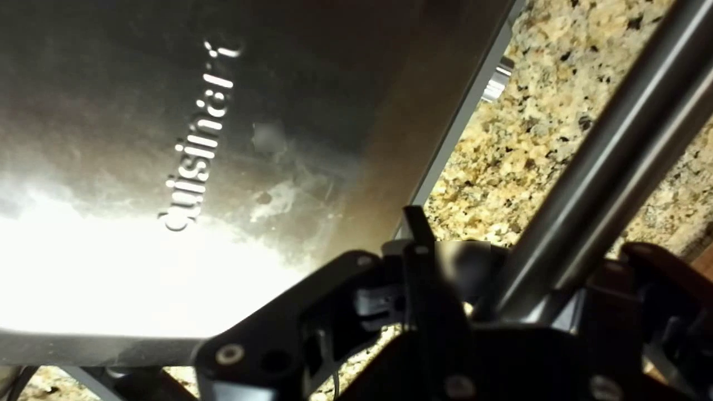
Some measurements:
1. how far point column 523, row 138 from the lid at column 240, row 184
10.5 in
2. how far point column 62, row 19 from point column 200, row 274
4.1 in
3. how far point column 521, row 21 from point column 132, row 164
11.1 in
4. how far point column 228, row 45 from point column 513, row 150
10.9 in
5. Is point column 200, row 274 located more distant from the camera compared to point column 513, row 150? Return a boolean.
false
